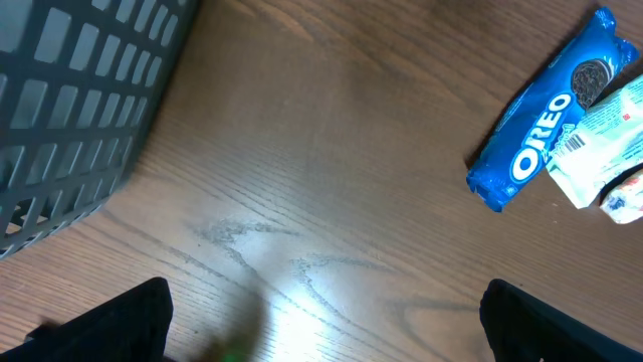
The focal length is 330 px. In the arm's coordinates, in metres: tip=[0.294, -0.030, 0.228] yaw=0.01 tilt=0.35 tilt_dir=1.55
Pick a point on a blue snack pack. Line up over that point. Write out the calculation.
Blue snack pack: at (544, 115)
Going straight down, the gripper lands at: (319, 189)
Gap right in the image ≈ 0.202 m
Gap up in the image ≈ 0.075 m
Image right, in the arm's axes = (cos(yaw), sin(yaw)) = (cos(0.01), sin(0.01)) = (1.000, 0.010)
Image up, in the arm's axes = (-sin(yaw), cos(yaw)) = (-0.010, 1.000)
Move = gap right × image right + gap up × image up = 0.202 × (1.000, 0.010) + 0.075 × (-0.010, 1.000) = (0.201, 0.077) m
Goal = tip + move = (0.294, -0.030) + (0.201, 0.077) = (0.495, 0.047) m
Distance to move = √(0.201² + 0.077²) = 0.215 m
Lined up already (within 0.02 m)? 0.215 ≥ 0.02, so no
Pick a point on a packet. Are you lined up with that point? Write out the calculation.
Packet: at (599, 152)
Going straight down, the gripper lands at: (319, 189)
Gap right in the image ≈ 0.259 m
Gap up in the image ≈ 0.043 m
Image right, in the arm's axes = (cos(yaw), sin(yaw)) = (cos(0.01), sin(0.01)) = (1.000, 0.010)
Image up, in the arm's axes = (-sin(yaw), cos(yaw)) = (-0.010, 1.000)
Move = gap right × image right + gap up × image up = 0.259 × (1.000, 0.010) + 0.043 × (-0.010, 1.000) = (0.259, 0.046) m
Goal = tip + move = (0.294, -0.030) + (0.259, 0.046) = (0.553, 0.016) m
Distance to move = √(0.259² + 0.046²) = 0.263 m
Lined up (within 0.02 m)? 0.263 ≥ 0.02, so no
